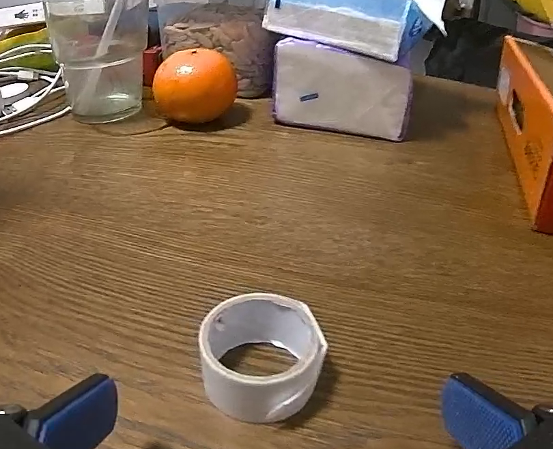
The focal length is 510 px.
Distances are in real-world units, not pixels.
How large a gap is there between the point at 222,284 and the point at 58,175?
0.16m

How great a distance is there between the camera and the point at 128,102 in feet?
1.30

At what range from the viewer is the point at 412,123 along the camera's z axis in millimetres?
406

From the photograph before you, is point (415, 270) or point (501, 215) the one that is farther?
point (501, 215)

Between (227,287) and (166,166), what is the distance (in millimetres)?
128

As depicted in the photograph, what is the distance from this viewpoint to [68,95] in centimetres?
38.6

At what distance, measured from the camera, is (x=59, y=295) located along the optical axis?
23.1 centimetres

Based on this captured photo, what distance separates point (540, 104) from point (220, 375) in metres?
0.26

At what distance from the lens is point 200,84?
36.3 centimetres

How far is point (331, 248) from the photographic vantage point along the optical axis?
266mm

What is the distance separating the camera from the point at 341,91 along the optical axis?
0.36 metres

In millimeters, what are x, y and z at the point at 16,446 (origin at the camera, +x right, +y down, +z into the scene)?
(-46, 39, 76)

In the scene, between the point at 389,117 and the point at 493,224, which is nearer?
the point at 493,224

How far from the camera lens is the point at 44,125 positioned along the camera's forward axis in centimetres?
39.4

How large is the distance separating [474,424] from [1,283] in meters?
0.23

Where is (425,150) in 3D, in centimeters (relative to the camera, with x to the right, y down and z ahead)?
(11.0, -5.6, 36.6)

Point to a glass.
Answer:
[96,54]

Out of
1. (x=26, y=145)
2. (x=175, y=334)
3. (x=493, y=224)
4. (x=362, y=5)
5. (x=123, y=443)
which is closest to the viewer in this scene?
(x=123, y=443)
